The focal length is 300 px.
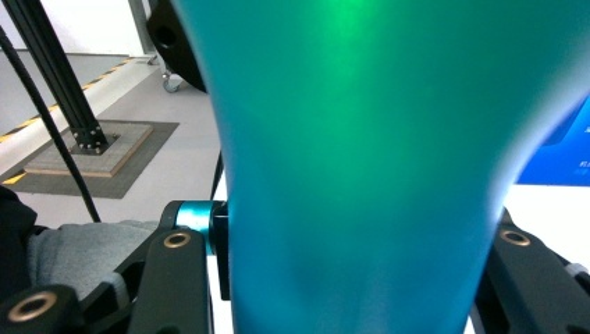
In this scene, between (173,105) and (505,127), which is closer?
(505,127)

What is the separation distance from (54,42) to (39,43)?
5.3 cm

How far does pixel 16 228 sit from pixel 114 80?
223.8 cm

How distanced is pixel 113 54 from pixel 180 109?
134.3 cm

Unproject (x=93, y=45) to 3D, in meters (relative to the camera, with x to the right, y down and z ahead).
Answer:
(-1.723, -1.040, 2.574)

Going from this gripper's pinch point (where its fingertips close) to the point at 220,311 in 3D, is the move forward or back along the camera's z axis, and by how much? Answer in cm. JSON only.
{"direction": "forward", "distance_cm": 8.1}

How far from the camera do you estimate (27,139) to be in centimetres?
154.9

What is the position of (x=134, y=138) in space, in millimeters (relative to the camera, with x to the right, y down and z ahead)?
(-811, -141, 1522)

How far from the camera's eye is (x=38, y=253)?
0.29 m

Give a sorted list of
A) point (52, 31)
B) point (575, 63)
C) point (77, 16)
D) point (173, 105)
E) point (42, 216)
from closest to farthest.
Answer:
1. point (575, 63)
2. point (42, 216)
3. point (52, 31)
4. point (173, 105)
5. point (77, 16)

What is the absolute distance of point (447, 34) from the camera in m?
0.04

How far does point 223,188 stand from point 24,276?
0.613 ft

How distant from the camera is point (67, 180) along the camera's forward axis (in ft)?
4.22

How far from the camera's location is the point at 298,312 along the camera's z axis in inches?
2.38

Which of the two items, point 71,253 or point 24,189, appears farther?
point 24,189

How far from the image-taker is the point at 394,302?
0.06 metres

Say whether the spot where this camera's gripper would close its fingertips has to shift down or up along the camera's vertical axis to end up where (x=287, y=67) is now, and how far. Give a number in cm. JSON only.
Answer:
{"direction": "up", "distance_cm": 2.0}

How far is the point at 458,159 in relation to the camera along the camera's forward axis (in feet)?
0.15

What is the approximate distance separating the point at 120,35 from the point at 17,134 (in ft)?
4.20

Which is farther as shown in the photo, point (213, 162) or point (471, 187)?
point (213, 162)

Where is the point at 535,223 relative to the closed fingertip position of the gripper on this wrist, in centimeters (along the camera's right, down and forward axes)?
(19.0, 4.1, 13.5)

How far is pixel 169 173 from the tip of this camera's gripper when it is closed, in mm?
1319

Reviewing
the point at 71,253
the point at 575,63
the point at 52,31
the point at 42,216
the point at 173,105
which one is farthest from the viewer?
the point at 173,105

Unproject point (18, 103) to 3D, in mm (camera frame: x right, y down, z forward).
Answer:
(-1837, -418, 2000)

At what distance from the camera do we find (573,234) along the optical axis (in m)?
0.24

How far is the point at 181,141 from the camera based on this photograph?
151.4 centimetres

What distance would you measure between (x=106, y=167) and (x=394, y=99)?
153.9 centimetres
